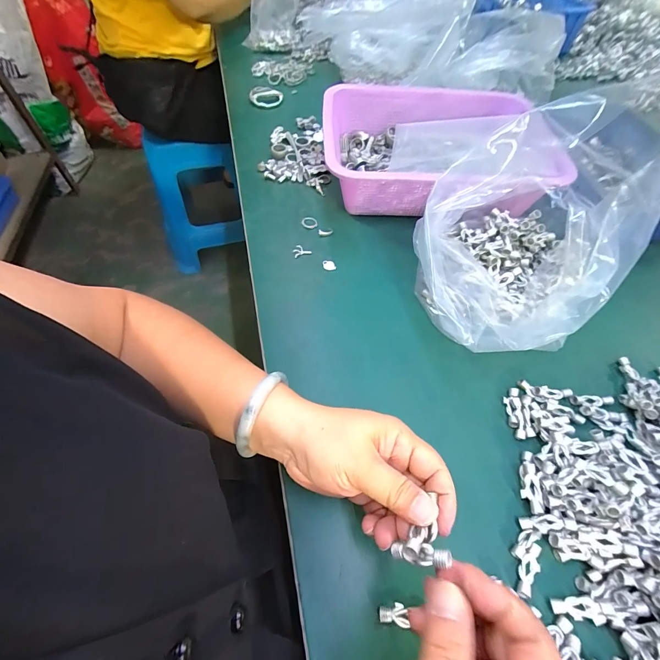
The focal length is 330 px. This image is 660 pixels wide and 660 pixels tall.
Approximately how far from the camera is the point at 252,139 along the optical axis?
551 mm

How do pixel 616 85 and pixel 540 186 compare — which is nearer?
pixel 540 186

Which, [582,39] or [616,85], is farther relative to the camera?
[582,39]

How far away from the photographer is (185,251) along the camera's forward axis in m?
1.27

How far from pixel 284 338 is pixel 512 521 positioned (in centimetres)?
26.0

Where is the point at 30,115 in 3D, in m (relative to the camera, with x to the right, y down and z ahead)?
(-1.139, -0.817, 1.266)

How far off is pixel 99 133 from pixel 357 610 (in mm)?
2192

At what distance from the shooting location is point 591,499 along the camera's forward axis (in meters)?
0.26

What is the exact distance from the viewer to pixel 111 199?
1639 millimetres

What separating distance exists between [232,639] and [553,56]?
80.6 cm

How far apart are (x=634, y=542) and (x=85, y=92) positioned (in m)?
2.17

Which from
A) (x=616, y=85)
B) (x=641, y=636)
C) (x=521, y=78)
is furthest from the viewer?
(x=616, y=85)

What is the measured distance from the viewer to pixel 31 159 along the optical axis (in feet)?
4.44

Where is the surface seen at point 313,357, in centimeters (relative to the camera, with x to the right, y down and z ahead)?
(-1.7, 2.9, 35.0)

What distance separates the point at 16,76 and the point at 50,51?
0.912 feet

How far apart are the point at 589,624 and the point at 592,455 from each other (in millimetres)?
119

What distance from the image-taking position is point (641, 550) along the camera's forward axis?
0.783 ft

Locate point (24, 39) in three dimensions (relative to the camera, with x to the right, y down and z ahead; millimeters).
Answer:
(-992, -942, 1081)

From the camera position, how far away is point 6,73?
3.765 ft

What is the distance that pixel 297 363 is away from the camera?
34.5 centimetres

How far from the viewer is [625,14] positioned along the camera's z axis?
31.29 inches

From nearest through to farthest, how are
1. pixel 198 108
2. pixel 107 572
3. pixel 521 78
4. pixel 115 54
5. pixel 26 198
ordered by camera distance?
pixel 107 572
pixel 521 78
pixel 115 54
pixel 198 108
pixel 26 198
